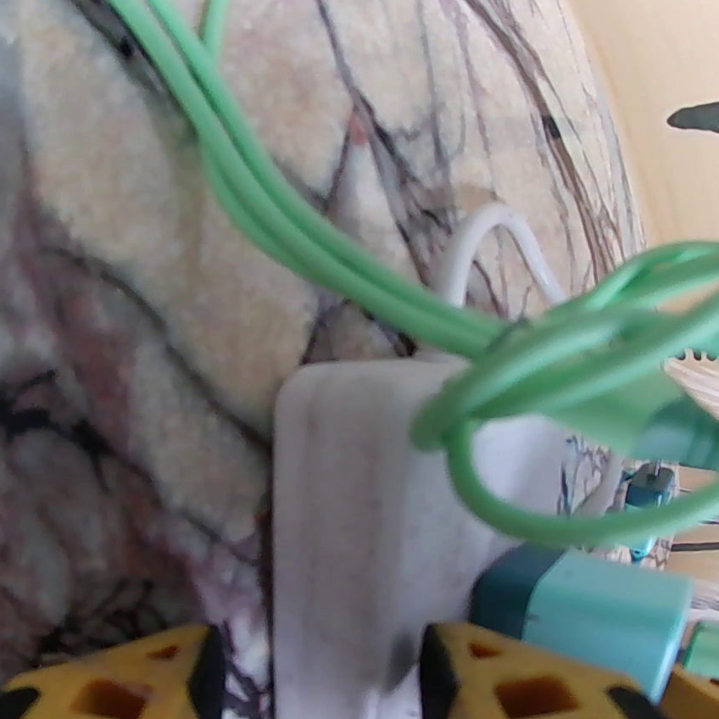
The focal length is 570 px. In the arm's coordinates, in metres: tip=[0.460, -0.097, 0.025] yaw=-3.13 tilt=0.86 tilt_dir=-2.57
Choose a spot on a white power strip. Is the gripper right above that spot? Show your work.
White power strip: pixel (380, 554)
Spot straight below the gripper: (241, 601)
Gap right in the image ~ 0.007 m
Gap up in the image ~ 0.016 m
Image right, in the arm's axes = (cos(yaw), sin(yaw)) = (cos(-3.13), sin(-3.13)) = (-1.000, -0.012)
Image up, in the arm's axes = (-sin(yaw), cos(yaw)) = (0.012, -1.000)
Move = gap right * image right + gap up * image up = 0.007 * (-1.000, -0.012) + 0.016 * (0.012, -1.000) = (-0.007, -0.016) m
New position = tip + move = (0.460, -0.097) + (-0.007, -0.016) = (0.453, -0.113) m
Length of the move = sqrt((-0.007)**2 + (-0.016)**2) = 0.017 m
Lined up (within 0.02 m)? 0.017 < 0.02, so yes
